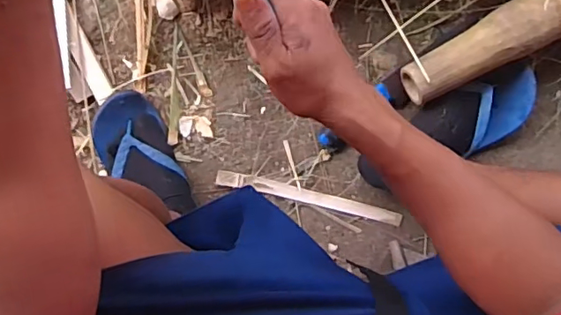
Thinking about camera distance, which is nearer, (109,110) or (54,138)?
(54,138)

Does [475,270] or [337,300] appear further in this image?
[337,300]

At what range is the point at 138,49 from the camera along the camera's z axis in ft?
2.53

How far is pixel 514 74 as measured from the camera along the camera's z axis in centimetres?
78.6

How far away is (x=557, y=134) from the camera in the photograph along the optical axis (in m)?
0.83

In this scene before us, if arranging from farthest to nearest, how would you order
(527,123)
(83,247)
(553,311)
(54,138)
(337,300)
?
(527,123), (337,300), (553,311), (83,247), (54,138)

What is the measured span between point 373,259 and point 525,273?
43.5 cm

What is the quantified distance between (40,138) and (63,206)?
1.63 inches

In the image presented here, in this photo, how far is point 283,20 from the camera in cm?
38.3

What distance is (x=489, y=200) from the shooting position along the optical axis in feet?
1.33

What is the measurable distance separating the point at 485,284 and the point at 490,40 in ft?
1.38

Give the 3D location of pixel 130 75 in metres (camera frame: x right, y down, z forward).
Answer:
(-0.220, -0.120, 0.780)

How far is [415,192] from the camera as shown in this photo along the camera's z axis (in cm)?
41.0

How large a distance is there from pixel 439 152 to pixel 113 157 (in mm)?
507

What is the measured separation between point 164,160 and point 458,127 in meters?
0.43

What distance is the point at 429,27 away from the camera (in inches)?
30.93

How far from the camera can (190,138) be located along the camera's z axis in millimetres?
796

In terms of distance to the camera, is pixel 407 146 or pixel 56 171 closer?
pixel 56 171

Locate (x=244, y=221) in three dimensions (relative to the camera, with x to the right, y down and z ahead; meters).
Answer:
(-0.037, 0.065, 0.544)

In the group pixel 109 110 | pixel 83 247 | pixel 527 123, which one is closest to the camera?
pixel 83 247

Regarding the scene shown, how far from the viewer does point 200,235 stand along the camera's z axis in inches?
20.85

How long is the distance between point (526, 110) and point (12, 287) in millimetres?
742

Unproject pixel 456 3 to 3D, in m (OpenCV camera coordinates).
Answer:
(0.261, -0.229, 0.780)
